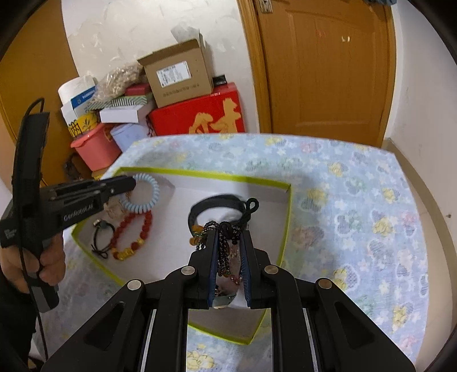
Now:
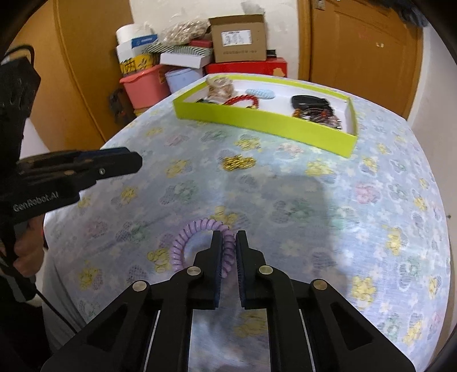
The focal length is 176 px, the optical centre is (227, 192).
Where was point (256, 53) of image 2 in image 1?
[199, 87]
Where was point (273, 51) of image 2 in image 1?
[222, 76]
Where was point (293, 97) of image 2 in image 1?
[191, 210]
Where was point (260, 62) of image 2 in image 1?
[205, 98]
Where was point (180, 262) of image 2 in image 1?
out of view
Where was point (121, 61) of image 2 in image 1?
[68, 124]
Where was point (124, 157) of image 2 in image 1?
moved
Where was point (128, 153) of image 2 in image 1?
moved
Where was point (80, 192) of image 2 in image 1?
[42, 317]
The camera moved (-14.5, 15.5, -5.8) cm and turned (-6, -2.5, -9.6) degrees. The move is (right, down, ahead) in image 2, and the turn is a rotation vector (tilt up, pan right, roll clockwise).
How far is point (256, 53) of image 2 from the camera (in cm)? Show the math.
In image 1: (199, 87)
Lens distortion: too large to triangulate
Depth ~ 62.3 cm
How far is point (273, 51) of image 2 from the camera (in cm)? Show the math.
In image 1: (222, 76)
Lens distortion: too large to triangulate
Depth ~ 69.6 cm
